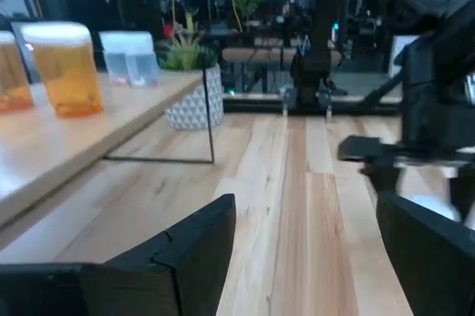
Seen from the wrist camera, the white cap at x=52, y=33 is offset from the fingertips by 198 mm to the left.
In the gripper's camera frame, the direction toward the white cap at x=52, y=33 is up.
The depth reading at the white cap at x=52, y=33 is 241 mm.
